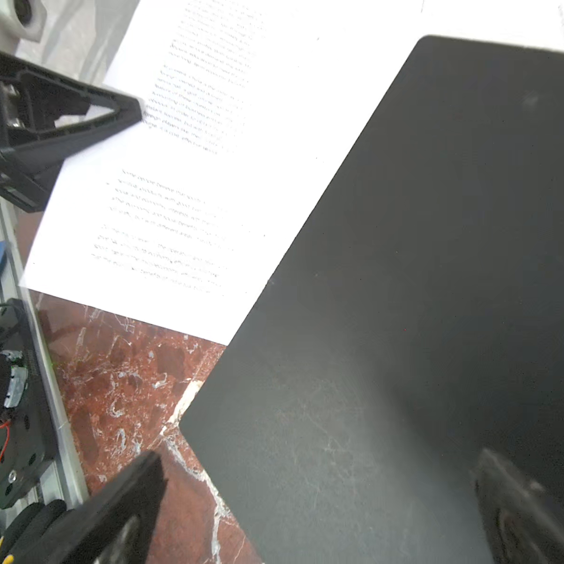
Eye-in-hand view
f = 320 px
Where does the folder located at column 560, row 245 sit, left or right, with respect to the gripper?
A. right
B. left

A

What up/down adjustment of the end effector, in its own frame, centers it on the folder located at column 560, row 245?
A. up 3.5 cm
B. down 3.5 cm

A

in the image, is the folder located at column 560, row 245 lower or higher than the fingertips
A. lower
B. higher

B

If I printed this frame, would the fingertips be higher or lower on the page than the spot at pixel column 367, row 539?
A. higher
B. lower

A

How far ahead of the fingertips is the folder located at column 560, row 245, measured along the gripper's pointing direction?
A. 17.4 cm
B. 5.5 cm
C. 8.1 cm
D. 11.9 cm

C

